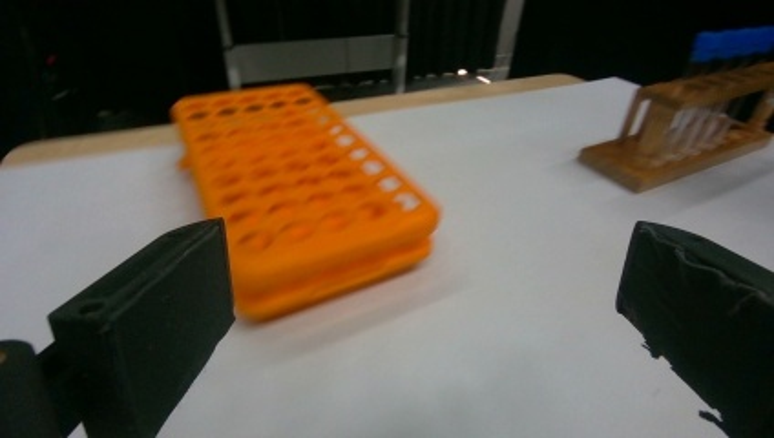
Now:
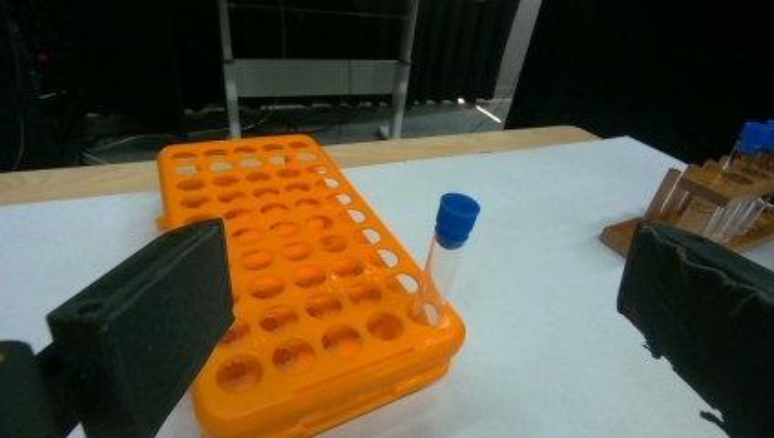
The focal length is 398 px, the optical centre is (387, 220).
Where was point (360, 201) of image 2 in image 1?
[349, 131]
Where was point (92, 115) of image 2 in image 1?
[103, 114]
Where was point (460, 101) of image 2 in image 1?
[461, 72]
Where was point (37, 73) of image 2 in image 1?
[49, 75]
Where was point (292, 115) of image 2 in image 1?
hidden
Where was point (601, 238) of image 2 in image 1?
[578, 159]
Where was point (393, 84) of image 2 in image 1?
[391, 59]
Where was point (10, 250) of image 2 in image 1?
[58, 193]
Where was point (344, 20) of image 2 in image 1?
out of view
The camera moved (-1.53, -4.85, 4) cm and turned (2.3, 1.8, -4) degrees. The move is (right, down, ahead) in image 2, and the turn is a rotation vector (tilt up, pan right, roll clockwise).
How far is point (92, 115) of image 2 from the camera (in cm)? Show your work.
Same point in image 1: (103, 114)
Lens distortion: small
Without the rotation = (103, 114) rotated by (-2.3, -1.8, 4) degrees = (95, 109)
Parallax in y = 109 - 115 = -6 px, too small to triangulate
Depth by eye ≈ 173.3 cm
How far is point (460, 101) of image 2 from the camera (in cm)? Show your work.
Same point in image 1: (461, 72)
Lens distortion: small
Without the rotation = (461, 72) rotated by (-2.3, -1.8, 4) degrees = (457, 96)
Parallax in y = 96 - 101 = -5 px, too small to triangulate
Depth by eye ≈ 261.1 cm
